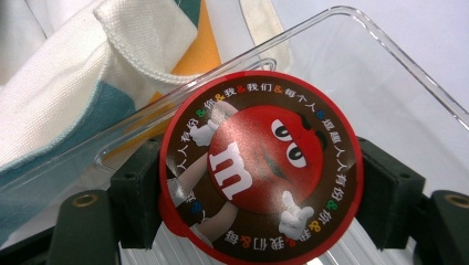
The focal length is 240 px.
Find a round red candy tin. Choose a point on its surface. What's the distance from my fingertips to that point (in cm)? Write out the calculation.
Where the fingertips would meet: at (252, 150), depth ≈ 11.2 cm
Round red candy tin: at (261, 167), depth ≈ 7.8 cm
Ahead = object depth − fingertip depth = 7.8 − 11.2 = -3.4 cm
Right of the fingertips ≈ 0.0 cm
Down from the fingertips ≈ 0.3 cm
Straight-line distance = √(ahead² + right² + down²) = √((-3.4)² + 0.0² + 0.3²) = 3.4 cm
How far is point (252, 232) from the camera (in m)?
0.072
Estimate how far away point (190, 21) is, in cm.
12.0
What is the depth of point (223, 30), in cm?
18.8
